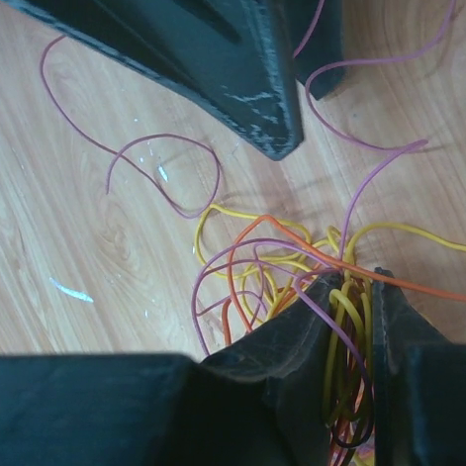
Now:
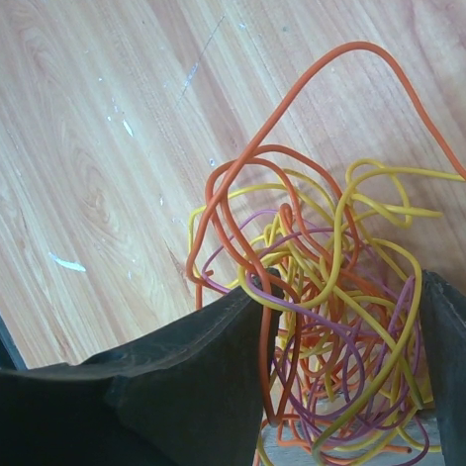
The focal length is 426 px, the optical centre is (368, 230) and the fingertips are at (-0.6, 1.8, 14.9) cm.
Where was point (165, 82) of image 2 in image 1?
[213, 138]
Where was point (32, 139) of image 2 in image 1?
[43, 164]
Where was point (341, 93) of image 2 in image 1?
[407, 186]
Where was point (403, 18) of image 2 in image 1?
out of view
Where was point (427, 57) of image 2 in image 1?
out of view
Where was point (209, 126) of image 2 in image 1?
[258, 188]
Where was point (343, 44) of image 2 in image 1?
[416, 141]
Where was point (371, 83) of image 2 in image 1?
[440, 182]
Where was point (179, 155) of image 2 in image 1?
[220, 210]
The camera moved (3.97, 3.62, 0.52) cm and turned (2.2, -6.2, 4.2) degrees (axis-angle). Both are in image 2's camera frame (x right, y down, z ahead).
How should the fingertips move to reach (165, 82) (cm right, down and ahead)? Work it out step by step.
Match in image 1: (213, 138)
Lens distortion: small
Without the rotation = (213, 138) rotated by (-2.2, 6.2, -4.2) degrees = (259, 167)
Shift in x = 259 - 165 = 94 px
Pixels from centre = 259 - 368 = -109 px
Depth = (focal length * move right - pixels from centre * move ahead) / shift = (426 * 3.97 - (-109) * 0.52) / 94 = (1691.22 - (-56.68)) / 94 = 1747.9 / 94 = 18.6 cm
Right of the camera = (x - centre x) * depth / focal length = (165 - 368) * 18.6 / 426 = -8.9 cm
Down from the camera = (y - centre y) * depth / focal length = (82 - 230) * 18.6 / 426 = -6.5 cm
From the fingertips = (right, down, depth) - fingertips = (-8.9, -6.5, 18.6) - (-0.6, 1.8, 14.9) = (-8.3, -8.3, 3.7) cm
Between the fingers? no
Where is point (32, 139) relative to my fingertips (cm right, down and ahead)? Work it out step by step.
Match in image 1: (43, 164)
Lens distortion: small
Without the rotation = (43, 164) rotated by (-2.2, 6.2, -4.2) degrees = (109, 205)
Shift in x = 109 - 32 = 77 px
Pixels from centre = 109 - 368 = -259 px
Depth = (focal length * move right - pixels from centre * move ahead) / shift = (426 * 3.97 - (-259) * 0.52) / 77 = (1691.22 - (-134.68)) / 77 = 1825.9 / 77 = 23.7 cm
Right of the camera ~ -19.0 cm
Down from the camera ~ -5.1 cm
From the fingertips = (right, down, depth) - fingertips = (-19.0, -5.1, 23.7) - (-0.6, 1.8, 14.9) = (-18.4, -6.9, 8.8) cm
Between the fingers? no
